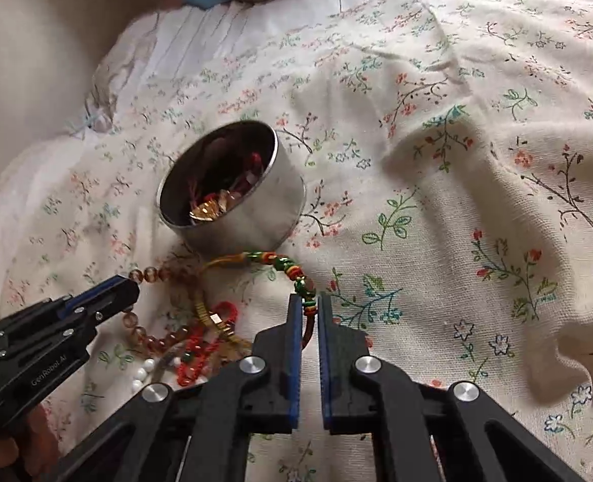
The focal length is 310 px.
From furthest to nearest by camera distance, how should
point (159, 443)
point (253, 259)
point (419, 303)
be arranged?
point (253, 259)
point (419, 303)
point (159, 443)

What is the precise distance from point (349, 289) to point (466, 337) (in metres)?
0.064

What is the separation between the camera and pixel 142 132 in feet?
1.627

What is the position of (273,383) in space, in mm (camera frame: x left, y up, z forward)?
(6, -37, 76)

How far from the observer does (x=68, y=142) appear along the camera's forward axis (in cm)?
50.7

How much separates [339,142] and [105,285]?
0.648ft

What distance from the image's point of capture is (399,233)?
6.27 inches

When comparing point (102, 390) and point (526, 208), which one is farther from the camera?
point (102, 390)

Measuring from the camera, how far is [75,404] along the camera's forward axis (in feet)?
0.638

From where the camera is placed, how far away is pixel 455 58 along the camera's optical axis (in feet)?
0.537

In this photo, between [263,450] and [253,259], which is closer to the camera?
[263,450]

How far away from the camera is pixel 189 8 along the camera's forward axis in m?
0.660

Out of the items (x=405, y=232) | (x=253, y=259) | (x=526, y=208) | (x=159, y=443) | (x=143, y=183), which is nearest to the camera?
(x=159, y=443)

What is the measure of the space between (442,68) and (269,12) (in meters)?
0.584

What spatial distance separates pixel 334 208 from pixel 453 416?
0.152 meters

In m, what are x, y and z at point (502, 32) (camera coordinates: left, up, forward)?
(-0.184, 0.187, 0.187)

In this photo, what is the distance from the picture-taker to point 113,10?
74.4 cm

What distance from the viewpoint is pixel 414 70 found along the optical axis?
0.623ft

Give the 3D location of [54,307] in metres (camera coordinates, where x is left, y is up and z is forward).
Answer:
(0.166, -0.047, 0.162)

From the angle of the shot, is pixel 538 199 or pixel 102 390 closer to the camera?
pixel 538 199

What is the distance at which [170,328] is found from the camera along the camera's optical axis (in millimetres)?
203

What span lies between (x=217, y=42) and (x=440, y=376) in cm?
72.0

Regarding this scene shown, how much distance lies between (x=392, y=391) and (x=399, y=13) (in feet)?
1.362
